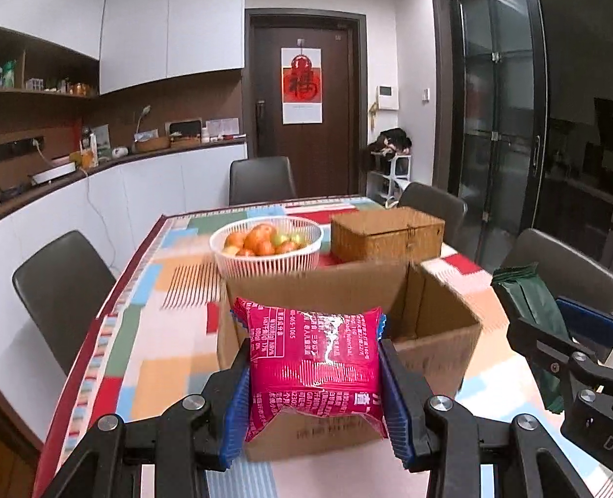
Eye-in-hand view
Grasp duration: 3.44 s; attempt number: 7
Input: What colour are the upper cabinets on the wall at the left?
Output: The upper cabinets are white.
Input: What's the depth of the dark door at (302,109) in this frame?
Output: It's about 2285 millimetres away.
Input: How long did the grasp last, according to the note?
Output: 3.44 s
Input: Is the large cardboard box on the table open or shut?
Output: Open at the top
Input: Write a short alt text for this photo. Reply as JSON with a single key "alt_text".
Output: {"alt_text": "A robot gripper holds a shiny packet in front of a cardboard box on a dining table, with a bowl of fruit behind it."}
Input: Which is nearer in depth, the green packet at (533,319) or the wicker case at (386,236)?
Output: The green packet is closer to the camera.
